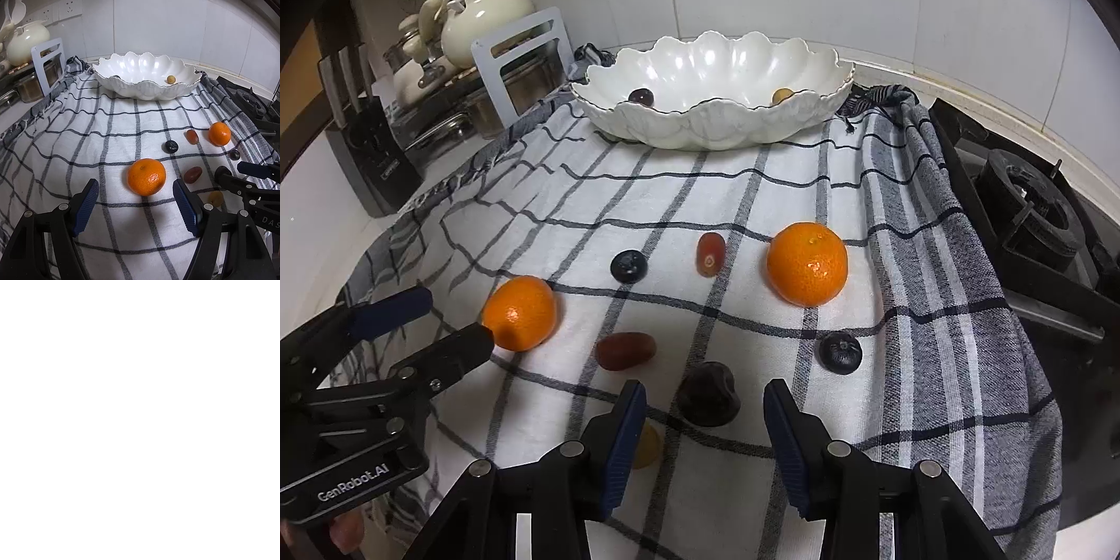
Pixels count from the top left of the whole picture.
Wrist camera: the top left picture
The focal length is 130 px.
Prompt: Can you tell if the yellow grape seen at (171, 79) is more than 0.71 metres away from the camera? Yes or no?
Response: no

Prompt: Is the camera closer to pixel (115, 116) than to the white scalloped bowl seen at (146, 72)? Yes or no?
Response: yes

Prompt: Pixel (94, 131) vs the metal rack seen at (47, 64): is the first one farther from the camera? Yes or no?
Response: no

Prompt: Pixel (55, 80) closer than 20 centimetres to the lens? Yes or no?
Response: no

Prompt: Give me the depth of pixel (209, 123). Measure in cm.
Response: It's about 25.6 centimetres away.

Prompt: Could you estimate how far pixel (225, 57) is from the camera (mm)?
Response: The depth is 408 millimetres.

